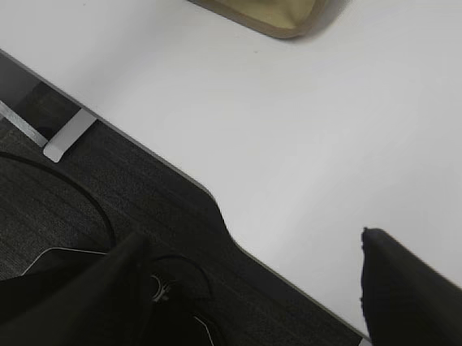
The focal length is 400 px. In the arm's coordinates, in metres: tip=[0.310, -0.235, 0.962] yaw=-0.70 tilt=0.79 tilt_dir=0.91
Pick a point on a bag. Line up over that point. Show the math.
Bag: at (272, 17)
Going straight down, the gripper lands at: (269, 321)
Offset right in the image ~ 0.013 m
Offset up in the image ~ 0.257 m
Image right, in the arm's axes = (cos(yaw), sin(yaw)) = (cos(-0.70), sin(-0.70)) = (0.765, -0.644)
Image up, in the arm's axes = (-sin(yaw), cos(yaw)) = (0.644, 0.765)
Move = offset right * image right + offset up * image up = 0.013 * (0.765, -0.644) + 0.257 * (0.644, 0.765) = (0.175, 0.188) m
Goal = tip + move = (0.310, -0.235) + (0.175, 0.188) = (0.485, -0.047) m
Distance to move = sqrt(0.175**2 + 0.188**2) = 0.257 m
Already lined up (within 0.02 m)? 0.257 >= 0.02, so no
